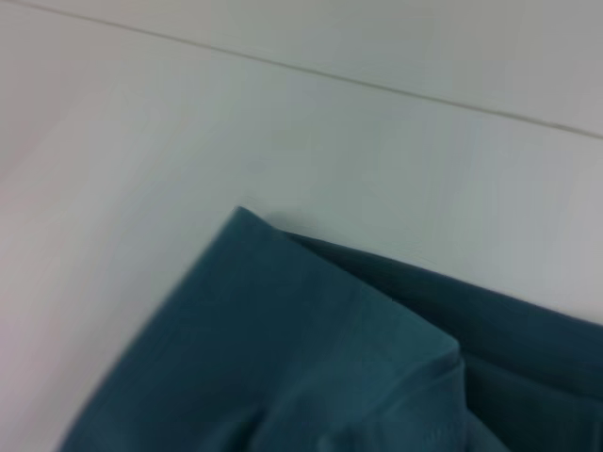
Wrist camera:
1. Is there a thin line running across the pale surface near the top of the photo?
Yes, there is.
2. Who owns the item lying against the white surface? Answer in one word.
Unknown
3. Estimate the real-world distance between the spot at (160, 37) and the spot at (194, 194). No need to be exact.
183 mm
4. From the camera, how far is the spot at (311, 358)? No need to be exact.
303 mm
5. Can you measure the spot at (311, 358) to the spot at (442, 238)? No need to be exact.
101 mm
6. What depth would a depth sensor at the camera report for the spot at (160, 37)? No need to be exact.
499 mm
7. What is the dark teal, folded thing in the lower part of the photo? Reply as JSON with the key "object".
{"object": "fabric"}
